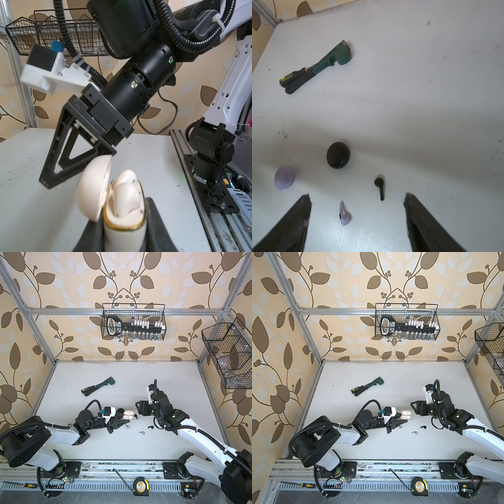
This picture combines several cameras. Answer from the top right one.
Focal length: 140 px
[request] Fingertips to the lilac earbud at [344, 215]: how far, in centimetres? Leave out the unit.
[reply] 18.0
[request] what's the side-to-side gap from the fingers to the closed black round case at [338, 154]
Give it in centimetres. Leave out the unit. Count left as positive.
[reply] 3.3
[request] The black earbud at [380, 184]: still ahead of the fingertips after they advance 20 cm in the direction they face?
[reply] no
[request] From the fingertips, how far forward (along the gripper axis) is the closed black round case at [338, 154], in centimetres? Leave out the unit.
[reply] 15.6
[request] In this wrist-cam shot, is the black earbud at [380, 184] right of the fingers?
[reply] yes
